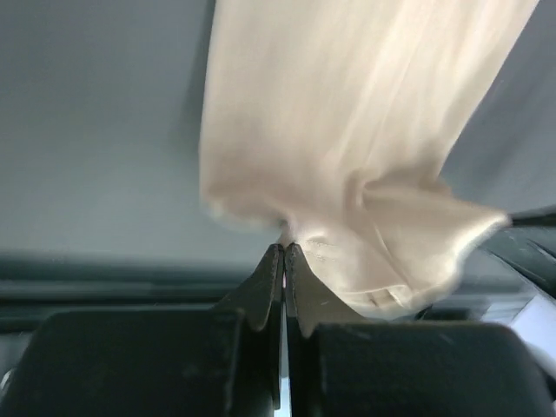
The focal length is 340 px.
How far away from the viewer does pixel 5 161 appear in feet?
0.48

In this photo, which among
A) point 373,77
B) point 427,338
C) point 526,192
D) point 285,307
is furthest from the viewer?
point 526,192

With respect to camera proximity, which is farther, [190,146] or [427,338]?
[190,146]

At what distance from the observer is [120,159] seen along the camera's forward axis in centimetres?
16.7

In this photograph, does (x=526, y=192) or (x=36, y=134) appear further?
(x=526, y=192)

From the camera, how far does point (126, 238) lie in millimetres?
194

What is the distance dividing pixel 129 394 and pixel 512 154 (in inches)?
15.22

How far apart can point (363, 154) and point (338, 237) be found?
0.07 meters

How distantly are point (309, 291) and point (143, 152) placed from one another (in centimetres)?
12.0

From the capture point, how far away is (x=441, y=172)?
0.29 meters

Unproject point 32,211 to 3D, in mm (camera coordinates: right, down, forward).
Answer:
(-121, 1, 163)

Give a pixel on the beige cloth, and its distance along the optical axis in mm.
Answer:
(347, 139), 217 mm

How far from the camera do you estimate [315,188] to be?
213mm

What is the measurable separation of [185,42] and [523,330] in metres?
0.85

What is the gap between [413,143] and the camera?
0.24 metres

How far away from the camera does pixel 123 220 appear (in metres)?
0.19

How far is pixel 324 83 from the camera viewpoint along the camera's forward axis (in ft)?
0.62

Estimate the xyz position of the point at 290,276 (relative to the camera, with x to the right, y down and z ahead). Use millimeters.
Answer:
(3, 21, 106)
